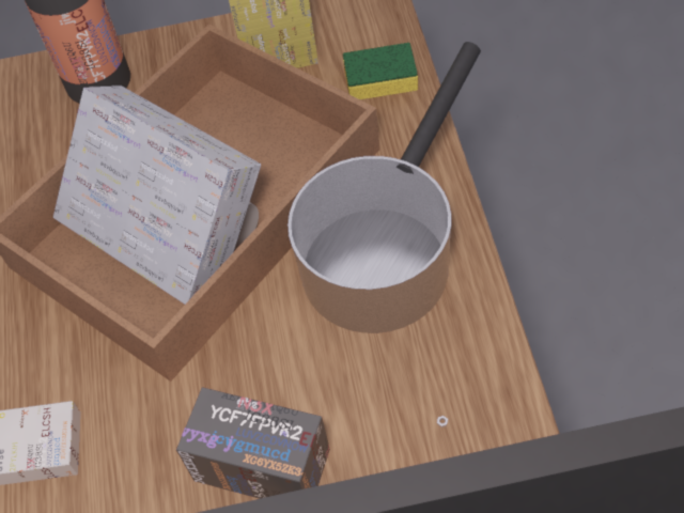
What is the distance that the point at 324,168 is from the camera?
3.678 ft

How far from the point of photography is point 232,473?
3.099ft

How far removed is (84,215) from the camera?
3.684 feet

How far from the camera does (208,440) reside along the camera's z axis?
936 millimetres

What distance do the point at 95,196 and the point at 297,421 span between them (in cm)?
36.3

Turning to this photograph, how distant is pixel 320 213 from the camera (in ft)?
3.698

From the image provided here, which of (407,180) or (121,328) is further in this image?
(407,180)

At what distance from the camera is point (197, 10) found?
247.0cm

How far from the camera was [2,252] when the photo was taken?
3.702ft

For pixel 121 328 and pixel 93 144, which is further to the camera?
pixel 93 144

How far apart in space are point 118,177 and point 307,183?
206 mm

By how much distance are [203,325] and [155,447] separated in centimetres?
13.6

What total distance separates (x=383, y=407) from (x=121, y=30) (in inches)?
66.75

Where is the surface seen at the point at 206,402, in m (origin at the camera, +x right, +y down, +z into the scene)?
(-0.129, 0.140, 0.959)

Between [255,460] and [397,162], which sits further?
[397,162]

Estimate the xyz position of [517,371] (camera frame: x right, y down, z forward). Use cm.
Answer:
(18.2, 11.9, 103.7)

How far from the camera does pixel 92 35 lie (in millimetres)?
1214
